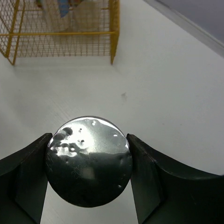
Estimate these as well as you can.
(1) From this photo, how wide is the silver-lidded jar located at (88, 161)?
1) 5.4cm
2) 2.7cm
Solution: 1) 5.4cm
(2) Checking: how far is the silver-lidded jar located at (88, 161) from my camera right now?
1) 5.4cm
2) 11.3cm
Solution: 2) 11.3cm
